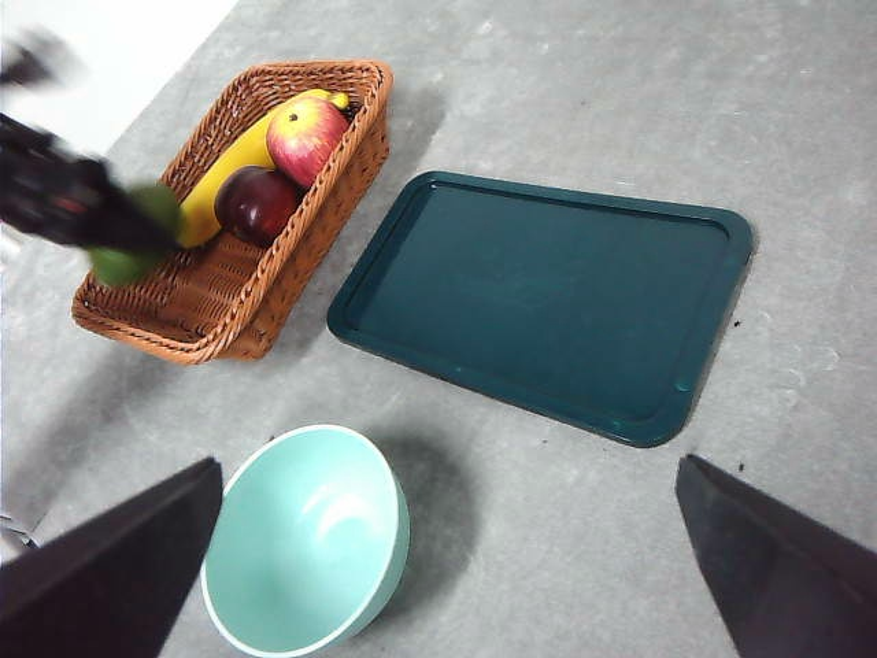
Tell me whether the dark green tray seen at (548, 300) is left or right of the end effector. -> right
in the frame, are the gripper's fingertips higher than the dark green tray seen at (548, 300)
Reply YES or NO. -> NO
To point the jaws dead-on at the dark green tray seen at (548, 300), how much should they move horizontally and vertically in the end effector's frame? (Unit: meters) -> right: 0.065 meters / down: 0.059 meters
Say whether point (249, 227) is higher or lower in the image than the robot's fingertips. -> higher
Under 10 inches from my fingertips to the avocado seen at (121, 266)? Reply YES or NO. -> NO
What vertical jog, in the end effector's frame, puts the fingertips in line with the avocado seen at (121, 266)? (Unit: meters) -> down: 0.047 meters
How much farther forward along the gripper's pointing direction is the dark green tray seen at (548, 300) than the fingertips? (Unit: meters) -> about 0.281 meters
